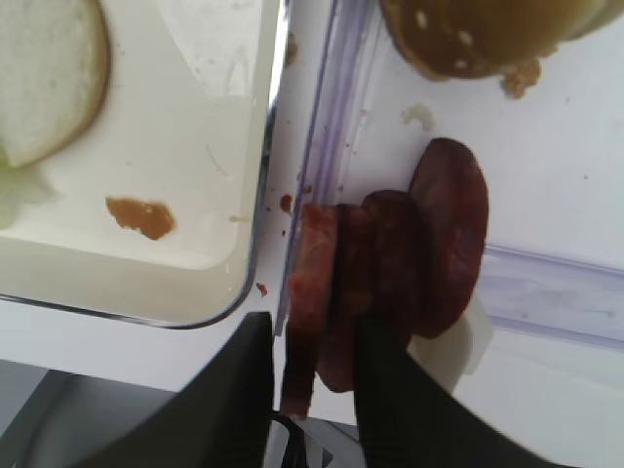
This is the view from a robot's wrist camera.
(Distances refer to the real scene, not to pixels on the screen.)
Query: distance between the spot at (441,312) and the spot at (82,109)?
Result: The 3D distance between the spot at (441,312) and the spot at (82,109) comes to 128 millimetres.
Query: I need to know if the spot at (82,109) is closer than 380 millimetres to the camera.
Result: yes
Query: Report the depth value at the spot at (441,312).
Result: The spot at (441,312) sits 129 millimetres from the camera.
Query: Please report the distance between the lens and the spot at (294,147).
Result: In this image, the depth of the spot at (294,147) is roughly 169 millimetres.
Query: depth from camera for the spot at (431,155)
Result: The depth of the spot at (431,155) is 148 millimetres.
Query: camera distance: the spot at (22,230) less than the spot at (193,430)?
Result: no
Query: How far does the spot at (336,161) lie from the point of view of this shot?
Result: Seen from the camera, the spot at (336,161) lies at a depth of 170 millimetres.
